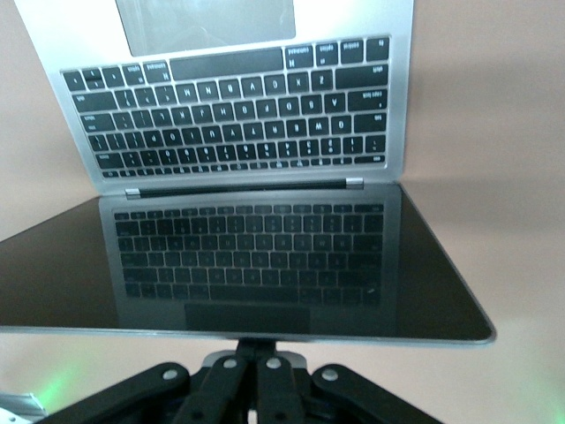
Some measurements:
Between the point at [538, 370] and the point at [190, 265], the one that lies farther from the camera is the point at [538, 370].
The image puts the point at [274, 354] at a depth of 12 cm.
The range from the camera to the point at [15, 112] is 32 cm.
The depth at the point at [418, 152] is 30 cm.
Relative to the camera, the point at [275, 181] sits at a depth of 32 cm.
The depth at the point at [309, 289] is 17 cm.
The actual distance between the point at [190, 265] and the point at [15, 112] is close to 26 cm.
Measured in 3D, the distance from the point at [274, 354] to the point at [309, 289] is 5 cm.
